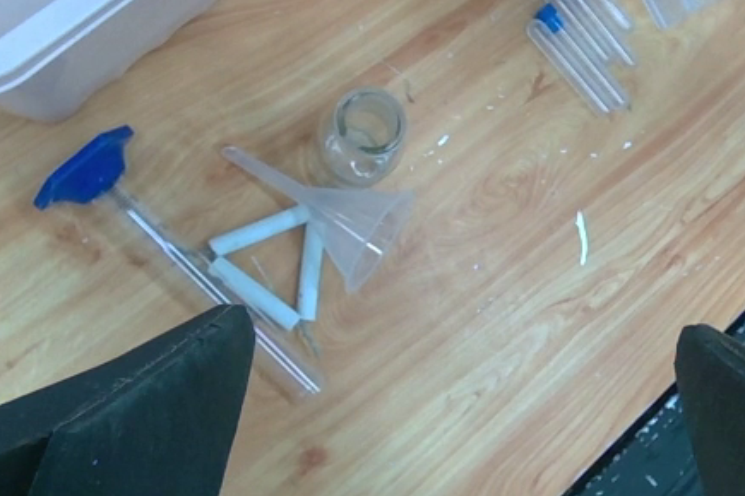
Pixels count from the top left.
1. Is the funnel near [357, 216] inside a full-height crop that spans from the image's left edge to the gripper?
Yes.
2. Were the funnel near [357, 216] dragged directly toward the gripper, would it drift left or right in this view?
Right.
